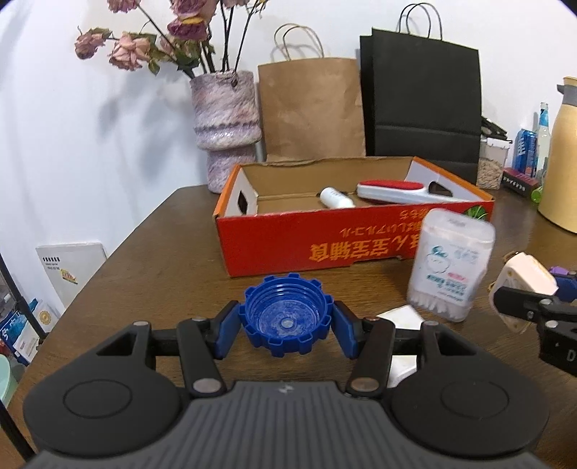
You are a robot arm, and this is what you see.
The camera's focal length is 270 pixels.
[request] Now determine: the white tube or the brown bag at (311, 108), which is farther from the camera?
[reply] the brown bag
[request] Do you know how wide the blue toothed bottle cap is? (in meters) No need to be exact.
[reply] approximately 0.05 metres
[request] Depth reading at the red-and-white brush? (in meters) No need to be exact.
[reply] approximately 0.37 metres
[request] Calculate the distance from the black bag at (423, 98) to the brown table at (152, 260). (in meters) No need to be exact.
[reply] approximately 0.54 metres
